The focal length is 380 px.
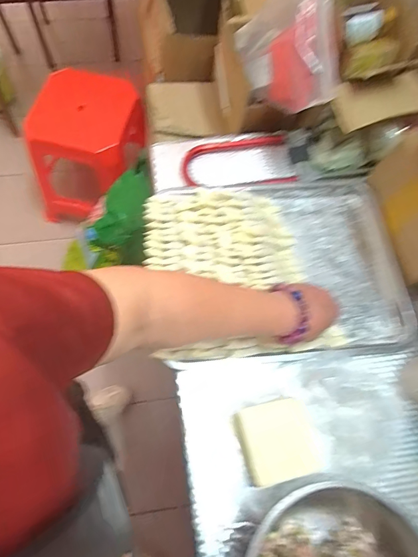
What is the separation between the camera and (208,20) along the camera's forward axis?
112.8 cm

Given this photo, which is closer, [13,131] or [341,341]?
[341,341]

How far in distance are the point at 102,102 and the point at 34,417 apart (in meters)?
1.094

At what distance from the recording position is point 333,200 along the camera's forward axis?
690mm

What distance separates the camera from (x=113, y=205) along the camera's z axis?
1001mm

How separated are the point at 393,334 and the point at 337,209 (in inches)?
8.96

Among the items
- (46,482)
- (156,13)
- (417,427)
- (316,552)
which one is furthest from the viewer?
(156,13)

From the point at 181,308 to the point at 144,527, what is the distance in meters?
1.099

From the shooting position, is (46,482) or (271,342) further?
(271,342)

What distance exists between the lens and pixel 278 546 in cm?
50.3

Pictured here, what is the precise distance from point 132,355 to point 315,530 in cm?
81.1

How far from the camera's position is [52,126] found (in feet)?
3.416

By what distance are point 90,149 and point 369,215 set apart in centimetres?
78.5

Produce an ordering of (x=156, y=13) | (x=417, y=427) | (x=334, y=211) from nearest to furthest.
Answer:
(x=417, y=427), (x=334, y=211), (x=156, y=13)

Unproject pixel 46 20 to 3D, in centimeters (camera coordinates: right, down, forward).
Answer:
(-81.2, -129.7, 172.0)

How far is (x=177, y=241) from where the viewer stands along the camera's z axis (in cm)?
60.3

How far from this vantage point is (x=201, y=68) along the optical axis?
2.942 ft

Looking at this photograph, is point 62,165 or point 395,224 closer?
point 395,224

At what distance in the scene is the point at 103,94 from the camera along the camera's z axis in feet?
3.528

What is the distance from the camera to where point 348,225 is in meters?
0.680

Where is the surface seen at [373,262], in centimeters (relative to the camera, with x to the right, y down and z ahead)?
(28.0, -3.1, 66.4)

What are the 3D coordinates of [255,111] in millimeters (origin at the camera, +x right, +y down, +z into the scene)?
(89, -321, 702)

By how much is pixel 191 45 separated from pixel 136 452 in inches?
46.46
